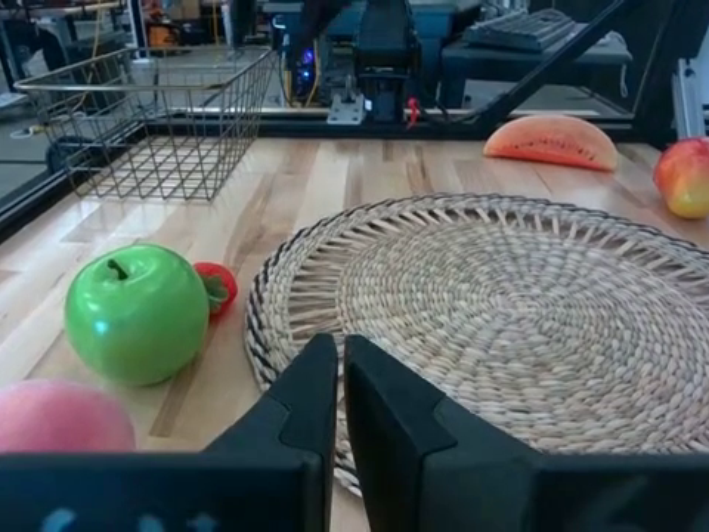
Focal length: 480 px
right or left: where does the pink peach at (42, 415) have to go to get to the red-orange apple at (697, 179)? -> right
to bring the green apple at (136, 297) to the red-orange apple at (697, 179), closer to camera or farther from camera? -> farther
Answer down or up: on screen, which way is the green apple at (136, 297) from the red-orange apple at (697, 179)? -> down
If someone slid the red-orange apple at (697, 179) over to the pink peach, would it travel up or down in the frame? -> down
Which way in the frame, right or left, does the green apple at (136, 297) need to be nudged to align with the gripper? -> right
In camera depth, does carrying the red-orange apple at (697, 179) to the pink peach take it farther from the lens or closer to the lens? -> closer
